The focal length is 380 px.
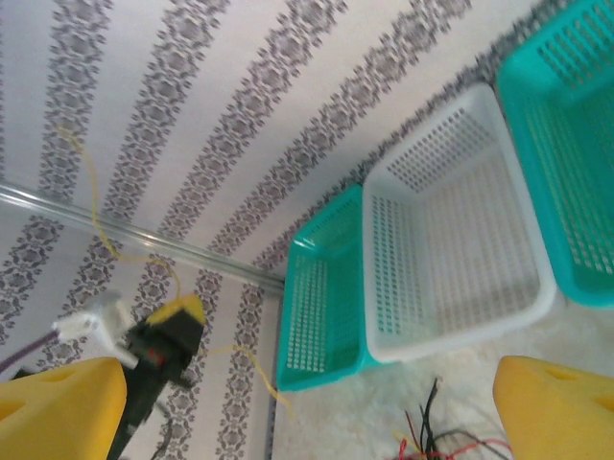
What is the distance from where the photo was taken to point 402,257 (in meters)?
0.624

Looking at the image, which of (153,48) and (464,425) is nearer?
(464,425)

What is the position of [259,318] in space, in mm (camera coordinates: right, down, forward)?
(-134, 238, 1063)

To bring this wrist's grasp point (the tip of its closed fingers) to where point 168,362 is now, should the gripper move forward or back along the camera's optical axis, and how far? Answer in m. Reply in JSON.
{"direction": "forward", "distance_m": 0.295}

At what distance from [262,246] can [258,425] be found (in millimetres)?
448

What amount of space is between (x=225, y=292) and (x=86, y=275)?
0.342 m

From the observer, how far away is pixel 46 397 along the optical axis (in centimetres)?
7.0

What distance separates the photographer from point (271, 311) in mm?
1094

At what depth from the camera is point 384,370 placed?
2.082 feet

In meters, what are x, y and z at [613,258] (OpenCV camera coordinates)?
(0.302, 0.024, 0.368)

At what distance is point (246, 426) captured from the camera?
0.911 meters

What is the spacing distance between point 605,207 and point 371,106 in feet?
1.183

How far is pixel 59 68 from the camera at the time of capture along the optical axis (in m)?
0.602

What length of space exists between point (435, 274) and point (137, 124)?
1.922ft

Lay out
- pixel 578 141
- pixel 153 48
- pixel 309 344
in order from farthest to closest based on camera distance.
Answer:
1. pixel 309 344
2. pixel 153 48
3. pixel 578 141

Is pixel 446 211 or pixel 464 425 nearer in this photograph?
pixel 464 425

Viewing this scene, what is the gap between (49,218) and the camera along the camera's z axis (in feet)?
2.851

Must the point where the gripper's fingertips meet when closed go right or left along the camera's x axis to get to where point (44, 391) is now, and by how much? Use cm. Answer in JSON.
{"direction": "left", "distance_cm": 5.1}

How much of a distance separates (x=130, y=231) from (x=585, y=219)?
3.018 feet

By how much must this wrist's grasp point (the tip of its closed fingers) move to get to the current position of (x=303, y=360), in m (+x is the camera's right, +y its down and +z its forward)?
(-0.008, 0.216, 0.655)

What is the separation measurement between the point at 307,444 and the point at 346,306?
282mm

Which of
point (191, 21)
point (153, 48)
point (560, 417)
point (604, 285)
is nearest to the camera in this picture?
point (560, 417)

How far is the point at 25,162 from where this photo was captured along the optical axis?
2.552 ft

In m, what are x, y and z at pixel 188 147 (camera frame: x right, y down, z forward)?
(-0.230, -0.169, 0.730)

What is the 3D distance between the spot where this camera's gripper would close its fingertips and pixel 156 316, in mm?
378

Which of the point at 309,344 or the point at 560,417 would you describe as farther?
the point at 309,344

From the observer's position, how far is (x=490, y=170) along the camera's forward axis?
0.575m
